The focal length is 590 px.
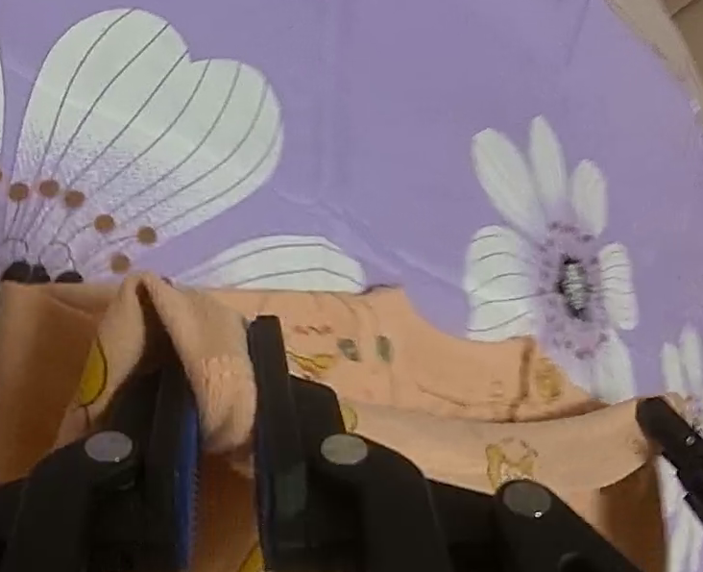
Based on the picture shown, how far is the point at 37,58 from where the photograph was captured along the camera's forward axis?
15.1 centimetres

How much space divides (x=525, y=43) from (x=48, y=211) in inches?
14.95

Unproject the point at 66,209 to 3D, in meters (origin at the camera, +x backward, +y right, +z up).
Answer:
(-0.149, -0.079, 0.020)

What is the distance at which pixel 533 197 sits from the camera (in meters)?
0.361

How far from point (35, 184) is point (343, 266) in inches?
4.58

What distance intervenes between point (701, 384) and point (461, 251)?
450 mm

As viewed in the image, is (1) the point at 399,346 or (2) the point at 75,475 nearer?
(2) the point at 75,475

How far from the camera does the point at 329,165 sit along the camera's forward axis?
0.232 meters

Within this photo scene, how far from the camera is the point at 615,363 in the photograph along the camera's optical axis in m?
0.388

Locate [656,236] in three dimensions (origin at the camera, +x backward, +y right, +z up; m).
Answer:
(-0.528, 0.304, 0.036)

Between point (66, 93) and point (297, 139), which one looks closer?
point (66, 93)

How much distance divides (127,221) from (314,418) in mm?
100

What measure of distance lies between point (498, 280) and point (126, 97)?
0.678 feet

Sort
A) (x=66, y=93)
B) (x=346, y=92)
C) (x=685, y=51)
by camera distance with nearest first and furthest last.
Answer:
1. (x=66, y=93)
2. (x=346, y=92)
3. (x=685, y=51)

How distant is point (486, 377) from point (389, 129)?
12.4 centimetres

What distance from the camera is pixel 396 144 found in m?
0.269

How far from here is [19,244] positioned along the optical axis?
0.450ft

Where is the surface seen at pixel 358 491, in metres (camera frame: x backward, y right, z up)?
(-0.075, 0.002, -0.027)

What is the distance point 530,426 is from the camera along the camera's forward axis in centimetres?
24.8

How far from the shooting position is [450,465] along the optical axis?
20.7cm

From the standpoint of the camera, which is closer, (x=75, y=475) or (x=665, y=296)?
(x=75, y=475)

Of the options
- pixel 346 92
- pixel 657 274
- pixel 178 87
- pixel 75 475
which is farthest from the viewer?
pixel 657 274

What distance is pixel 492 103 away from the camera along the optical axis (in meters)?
0.357
